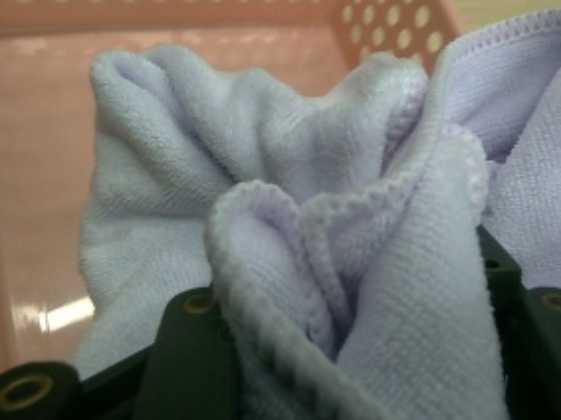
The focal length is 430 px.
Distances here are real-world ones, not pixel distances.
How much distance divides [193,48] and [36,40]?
2.93 inches

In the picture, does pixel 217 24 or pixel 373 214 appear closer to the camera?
pixel 373 214

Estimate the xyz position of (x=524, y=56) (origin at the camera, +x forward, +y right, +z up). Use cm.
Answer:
(9.7, 5.8, 3.7)

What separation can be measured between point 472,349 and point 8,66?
231 mm

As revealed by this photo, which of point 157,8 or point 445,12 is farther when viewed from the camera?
point 157,8

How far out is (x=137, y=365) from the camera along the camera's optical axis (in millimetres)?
70

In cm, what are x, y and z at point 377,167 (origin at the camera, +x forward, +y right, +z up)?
(9.3, 2.1, 0.9)

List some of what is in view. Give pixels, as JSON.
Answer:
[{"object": "lavender towel", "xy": [391, 266]}]

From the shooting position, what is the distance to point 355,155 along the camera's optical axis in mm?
92

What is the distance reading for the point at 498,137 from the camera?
0.109 meters

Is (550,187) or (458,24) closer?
(550,187)

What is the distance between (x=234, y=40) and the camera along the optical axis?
0.250m

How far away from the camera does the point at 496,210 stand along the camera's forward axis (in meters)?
0.104

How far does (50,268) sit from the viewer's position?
185mm

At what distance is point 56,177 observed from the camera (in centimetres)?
19.8

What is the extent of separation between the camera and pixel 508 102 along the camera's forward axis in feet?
0.342

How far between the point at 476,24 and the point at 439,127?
290mm

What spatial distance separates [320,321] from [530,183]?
62 millimetres
